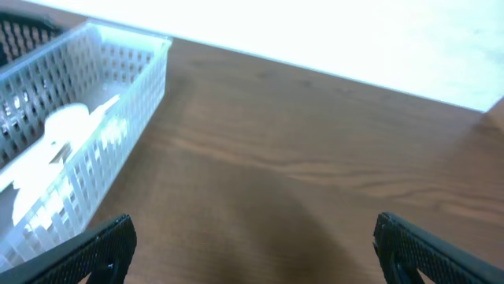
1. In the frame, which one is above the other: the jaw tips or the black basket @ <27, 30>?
The black basket @ <27, 30>
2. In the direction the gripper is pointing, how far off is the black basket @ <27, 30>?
Approximately 31.1cm
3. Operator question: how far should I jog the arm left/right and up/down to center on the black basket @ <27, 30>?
Left by 31.2cm and up by 6.4cm
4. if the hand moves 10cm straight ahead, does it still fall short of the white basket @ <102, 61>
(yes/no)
Yes
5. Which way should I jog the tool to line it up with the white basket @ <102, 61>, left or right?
Left
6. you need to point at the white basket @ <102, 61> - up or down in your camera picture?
Up
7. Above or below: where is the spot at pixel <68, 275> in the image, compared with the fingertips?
Below
